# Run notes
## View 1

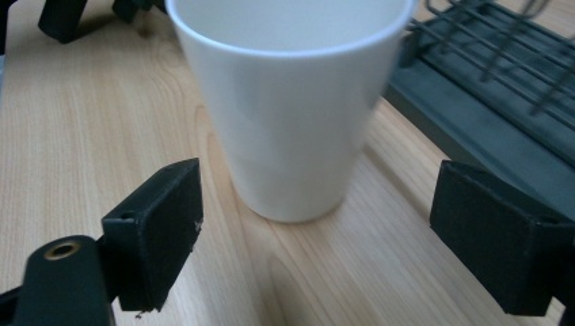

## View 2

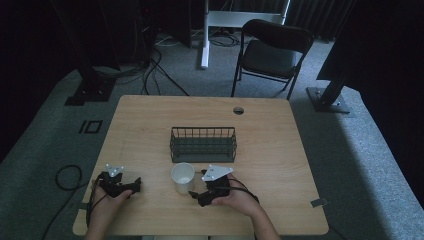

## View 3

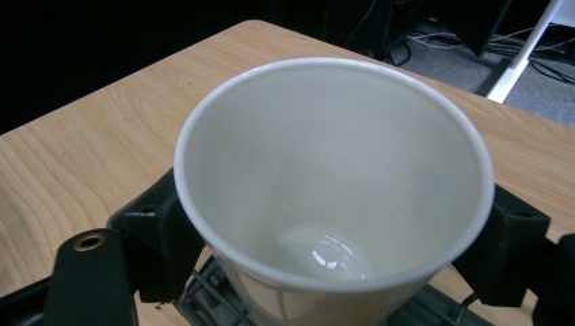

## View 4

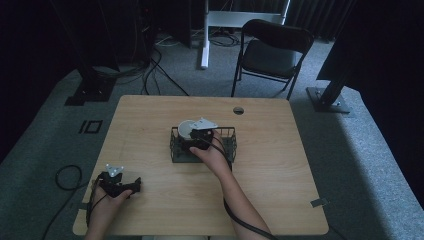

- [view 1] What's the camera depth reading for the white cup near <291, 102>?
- About 8.3 cm.
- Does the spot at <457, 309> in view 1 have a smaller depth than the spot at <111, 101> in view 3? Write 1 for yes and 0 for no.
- 1
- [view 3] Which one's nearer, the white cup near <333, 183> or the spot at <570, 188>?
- The white cup near <333, 183>.
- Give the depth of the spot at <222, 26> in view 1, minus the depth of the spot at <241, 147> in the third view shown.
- 2.9 cm.
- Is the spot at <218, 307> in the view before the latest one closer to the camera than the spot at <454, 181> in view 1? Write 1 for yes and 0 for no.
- 0
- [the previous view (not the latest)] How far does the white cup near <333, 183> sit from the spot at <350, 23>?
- About 146.6 cm.
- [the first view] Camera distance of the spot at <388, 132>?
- About 18.8 cm.
